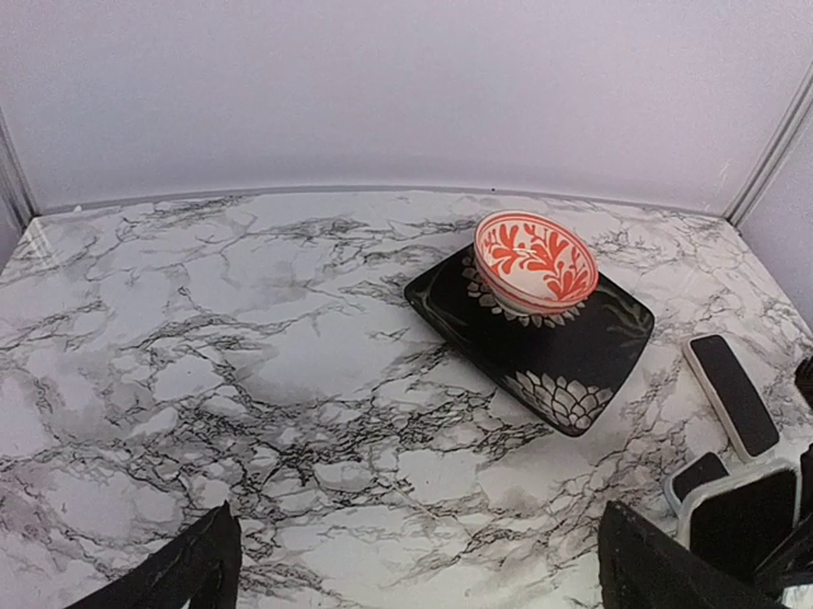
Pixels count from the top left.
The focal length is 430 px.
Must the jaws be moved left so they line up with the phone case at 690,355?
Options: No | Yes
No
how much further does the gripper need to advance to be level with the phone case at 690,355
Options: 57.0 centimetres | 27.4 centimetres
27.4 centimetres
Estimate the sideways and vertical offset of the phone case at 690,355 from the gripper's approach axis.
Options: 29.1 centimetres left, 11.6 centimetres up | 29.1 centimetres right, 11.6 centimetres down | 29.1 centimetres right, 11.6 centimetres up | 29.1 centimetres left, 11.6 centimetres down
29.1 centimetres right, 11.6 centimetres down
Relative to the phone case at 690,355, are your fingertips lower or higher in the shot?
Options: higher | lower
lower
